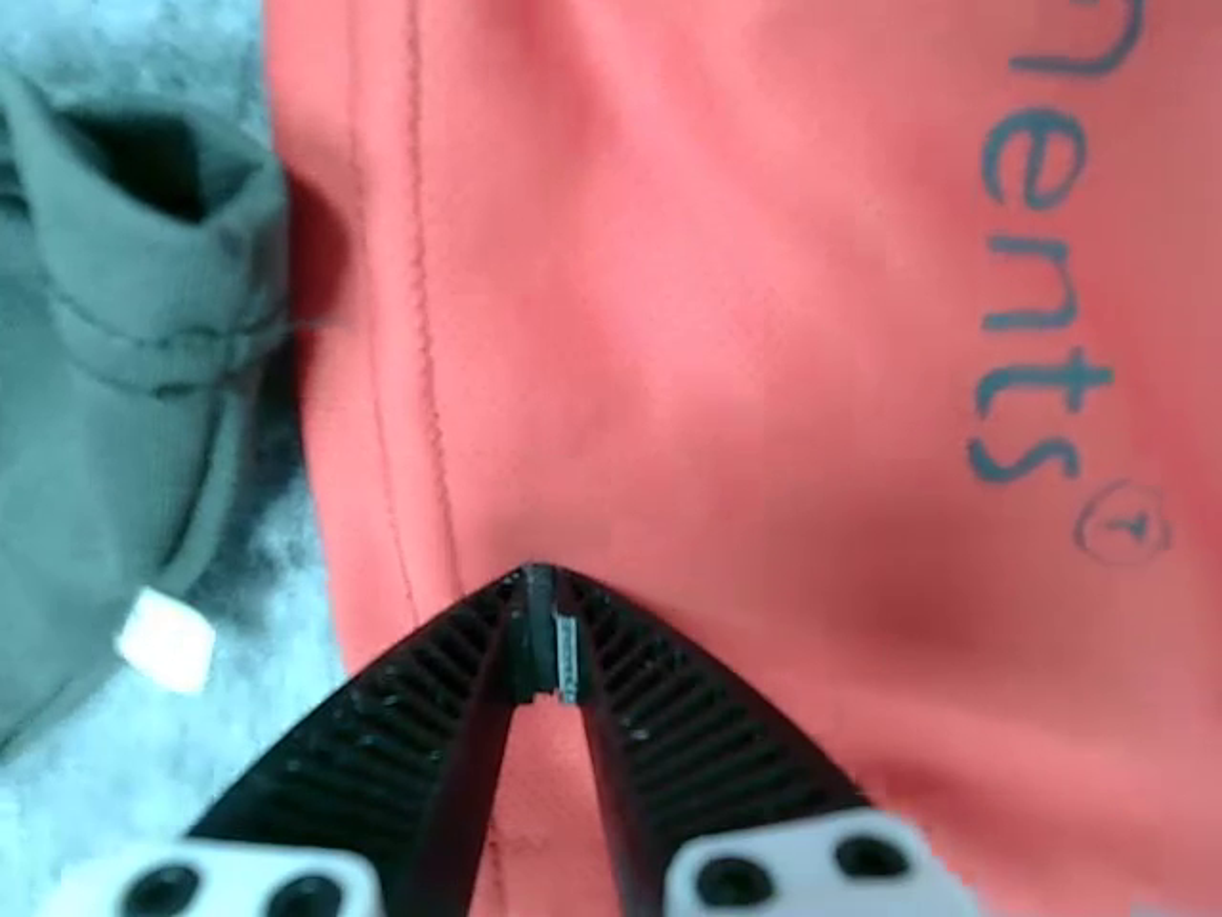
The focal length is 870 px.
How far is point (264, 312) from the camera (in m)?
0.087
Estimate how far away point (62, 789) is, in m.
0.140
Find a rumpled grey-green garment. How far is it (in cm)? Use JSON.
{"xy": [115, 383], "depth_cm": 8.3}
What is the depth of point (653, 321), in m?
0.110
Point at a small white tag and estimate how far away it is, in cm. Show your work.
Pixel: (163, 640)
Edges: (124, 621), (211, 665)
Span in pixels = √((211 - 124)² + (665 - 621)²) = 97 px
True span ≈ 1.3 cm
Depth = focal length · true span / span in pixels = 870 · 1.3 / 97 = 11.7 cm
